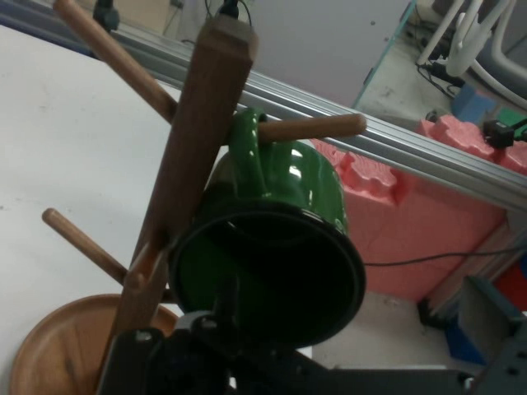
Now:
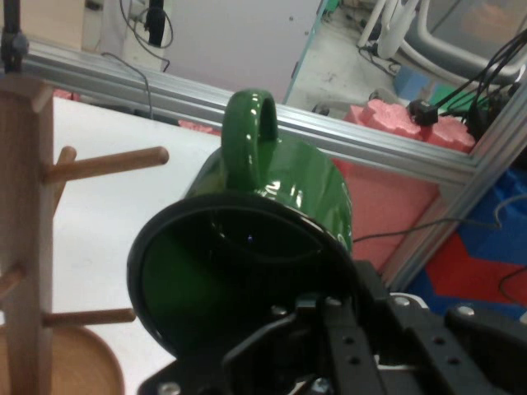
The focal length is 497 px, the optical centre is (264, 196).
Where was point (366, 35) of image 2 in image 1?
[427, 54]
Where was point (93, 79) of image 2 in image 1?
[173, 64]
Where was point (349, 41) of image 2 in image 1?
[408, 58]
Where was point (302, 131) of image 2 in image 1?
[374, 139]
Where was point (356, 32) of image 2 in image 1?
[417, 50]
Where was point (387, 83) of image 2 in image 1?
[445, 104]
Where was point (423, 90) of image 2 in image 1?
[487, 114]
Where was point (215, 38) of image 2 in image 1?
[292, 37]
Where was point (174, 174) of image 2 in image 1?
hidden
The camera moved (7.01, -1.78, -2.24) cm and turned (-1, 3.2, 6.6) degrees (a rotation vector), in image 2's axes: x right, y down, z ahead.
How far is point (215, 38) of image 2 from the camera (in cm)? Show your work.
Match in image 1: (292, 37)
Lens distortion: small
Without the rotation = (292, 37) rotated by (1, -3.2, -6.6) degrees = (245, 27)
Shift in x = 245 - 215 = 30 px
Pixels from centre = 245 - 264 = -19 px
Depth = (focal length * move right - pixels from centre * move ahead) / shift = (497 * 7.01 - (-19) * (-2.24)) / 30 = (3483.97 - 42.56) / 30 = 3441.41 / 30 = 114.7 cm
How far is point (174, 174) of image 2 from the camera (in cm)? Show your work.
Match in image 1: hidden, so can't triangulate
Depth by eye ~ 71.2 cm
